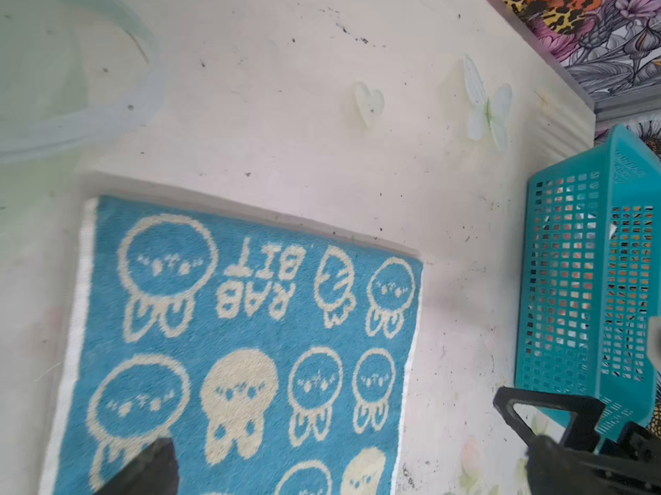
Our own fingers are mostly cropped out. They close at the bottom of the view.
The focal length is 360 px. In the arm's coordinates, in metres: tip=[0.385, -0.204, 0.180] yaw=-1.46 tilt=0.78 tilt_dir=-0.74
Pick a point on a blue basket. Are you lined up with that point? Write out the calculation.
Blue basket: pixel (590, 274)
Spot straight below the gripper: (195, 349)
Offset right in the image ≈ 0.390 m
Offset up in the image ≈ 0.039 m
Image right, in the arm's axes = (cos(yaw), sin(yaw)) = (cos(-1.46), sin(-1.46)) = (0.111, -0.994)
Image up, in the arm's axes = (-sin(yaw), cos(yaw)) = (0.994, 0.111)
Move = offset right · image right + offset up · image up = 0.390 · (0.111, -0.994) + 0.039 · (0.994, 0.111) = (0.082, -0.383) m
Goal = tip + move = (0.385, -0.204) + (0.082, -0.383) = (0.467, -0.587) m
Distance to move = √(0.082² + (-0.383)²) = 0.392 m
Lined up (within 0.02 m)? 0.392 ≥ 0.02, so no
